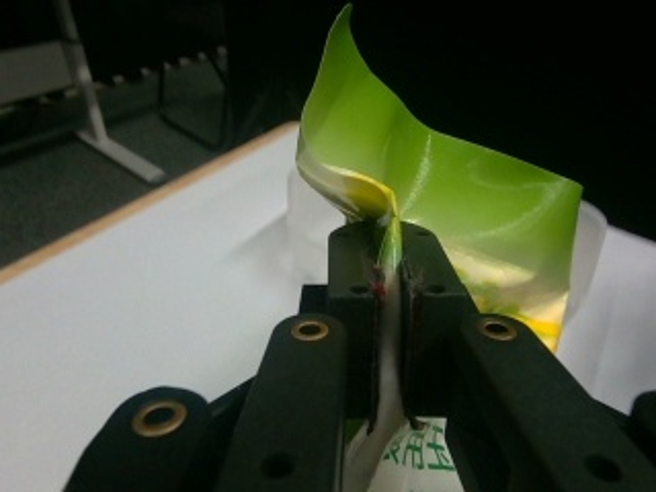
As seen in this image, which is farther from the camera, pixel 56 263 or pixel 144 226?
pixel 144 226

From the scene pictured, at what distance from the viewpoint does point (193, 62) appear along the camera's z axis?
2405mm

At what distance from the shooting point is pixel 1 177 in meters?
1.57

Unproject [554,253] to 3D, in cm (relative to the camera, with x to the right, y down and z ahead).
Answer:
(8.2, 0.3, 15.9)

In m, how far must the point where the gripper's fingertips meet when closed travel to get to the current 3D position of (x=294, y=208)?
0.27

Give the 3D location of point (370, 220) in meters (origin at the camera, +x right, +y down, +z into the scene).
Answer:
(0.011, -0.007, 0.114)

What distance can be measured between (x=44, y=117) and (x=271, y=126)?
3.484ft

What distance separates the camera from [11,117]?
1.89 meters

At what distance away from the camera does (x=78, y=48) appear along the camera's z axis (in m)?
1.49

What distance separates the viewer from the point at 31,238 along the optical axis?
4.435 feet

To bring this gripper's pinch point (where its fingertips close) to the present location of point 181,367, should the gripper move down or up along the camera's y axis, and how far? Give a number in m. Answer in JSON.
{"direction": "down", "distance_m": 0.081}

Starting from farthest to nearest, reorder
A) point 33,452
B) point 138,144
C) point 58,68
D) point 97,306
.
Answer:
point 138,144 → point 58,68 → point 97,306 → point 33,452

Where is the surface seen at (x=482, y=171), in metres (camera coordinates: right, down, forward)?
(0.056, -0.027, 0.161)

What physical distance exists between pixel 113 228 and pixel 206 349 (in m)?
0.18

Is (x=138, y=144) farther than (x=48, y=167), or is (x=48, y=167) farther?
(x=138, y=144)

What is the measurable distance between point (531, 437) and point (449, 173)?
0.398 feet

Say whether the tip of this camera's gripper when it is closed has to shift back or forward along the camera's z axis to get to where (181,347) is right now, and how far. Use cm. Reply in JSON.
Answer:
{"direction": "forward", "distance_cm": 22.5}

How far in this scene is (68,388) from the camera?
30.7 cm

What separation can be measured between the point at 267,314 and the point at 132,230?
0.560 ft

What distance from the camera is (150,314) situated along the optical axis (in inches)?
14.16

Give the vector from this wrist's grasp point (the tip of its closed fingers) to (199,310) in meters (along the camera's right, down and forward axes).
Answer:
(-0.116, 0.045, 0.252)

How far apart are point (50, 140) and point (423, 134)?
2.01 m

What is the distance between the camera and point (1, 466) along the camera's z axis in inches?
10.48

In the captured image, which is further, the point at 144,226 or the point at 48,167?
the point at 48,167

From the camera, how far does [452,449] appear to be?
0.259 feet

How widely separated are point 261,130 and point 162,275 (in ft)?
4.30

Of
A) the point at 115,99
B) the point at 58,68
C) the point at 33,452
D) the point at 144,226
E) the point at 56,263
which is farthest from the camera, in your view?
the point at 115,99
